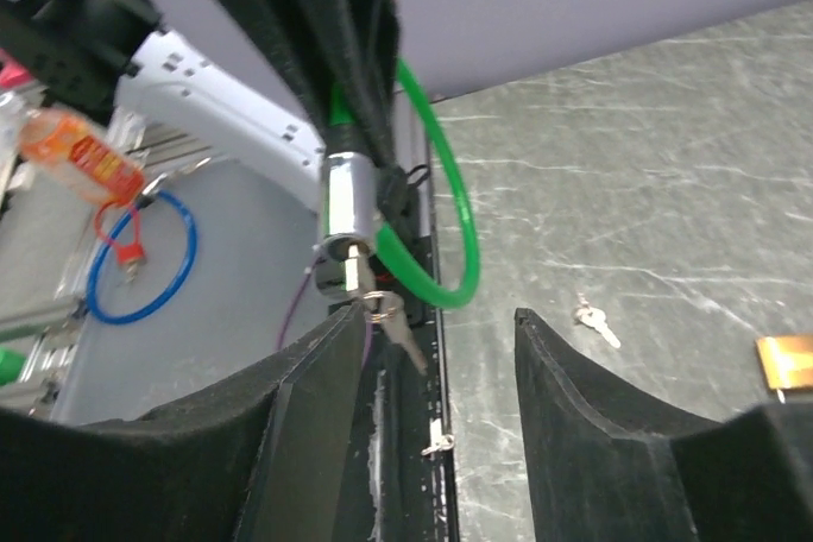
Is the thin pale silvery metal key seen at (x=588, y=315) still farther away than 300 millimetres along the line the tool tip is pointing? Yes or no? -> no
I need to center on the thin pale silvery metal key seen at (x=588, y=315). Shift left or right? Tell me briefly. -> right
